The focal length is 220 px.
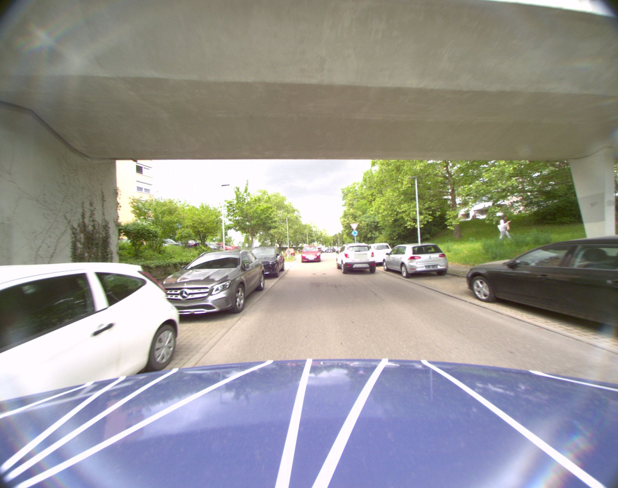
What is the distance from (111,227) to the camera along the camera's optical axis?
8068mm

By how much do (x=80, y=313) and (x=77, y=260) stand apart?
6617mm

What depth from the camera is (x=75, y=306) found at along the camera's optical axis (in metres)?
2.02

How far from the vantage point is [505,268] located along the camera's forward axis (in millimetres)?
5123

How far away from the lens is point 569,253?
368cm

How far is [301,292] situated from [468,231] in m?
24.8

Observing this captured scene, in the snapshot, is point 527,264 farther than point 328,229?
No

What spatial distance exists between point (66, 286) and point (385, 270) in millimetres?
12128

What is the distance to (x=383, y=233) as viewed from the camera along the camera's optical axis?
30.5 meters

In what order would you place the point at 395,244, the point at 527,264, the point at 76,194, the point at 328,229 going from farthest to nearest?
the point at 328,229 > the point at 395,244 > the point at 76,194 > the point at 527,264

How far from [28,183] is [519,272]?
1128 cm

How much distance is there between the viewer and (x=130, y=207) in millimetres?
11125

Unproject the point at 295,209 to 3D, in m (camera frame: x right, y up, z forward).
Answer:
(-4.10, 11.06, 71.70)

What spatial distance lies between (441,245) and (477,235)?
5.87 meters

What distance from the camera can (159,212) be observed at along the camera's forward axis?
40.1 feet

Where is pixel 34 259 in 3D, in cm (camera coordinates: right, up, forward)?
(-677, -39, 556)

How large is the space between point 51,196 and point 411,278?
12.5 meters

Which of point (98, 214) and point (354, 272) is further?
point (354, 272)

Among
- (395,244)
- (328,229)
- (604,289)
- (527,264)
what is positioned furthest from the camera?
(328,229)

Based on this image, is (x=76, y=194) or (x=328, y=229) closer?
(x=76, y=194)

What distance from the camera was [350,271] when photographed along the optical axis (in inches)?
438

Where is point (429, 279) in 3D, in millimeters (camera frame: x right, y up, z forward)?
(5181, -1532, 9555)

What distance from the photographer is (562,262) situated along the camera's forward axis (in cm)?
379
